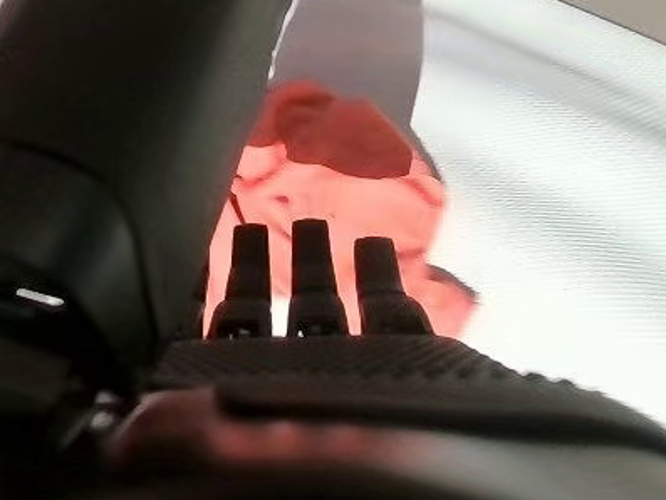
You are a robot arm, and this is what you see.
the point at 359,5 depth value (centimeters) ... 37.2
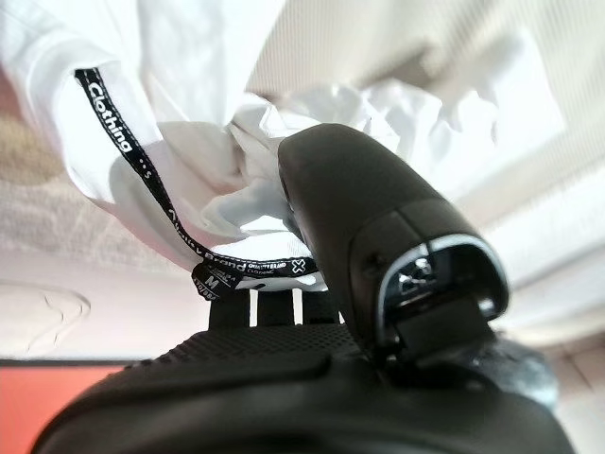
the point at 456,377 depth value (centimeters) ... 4.9
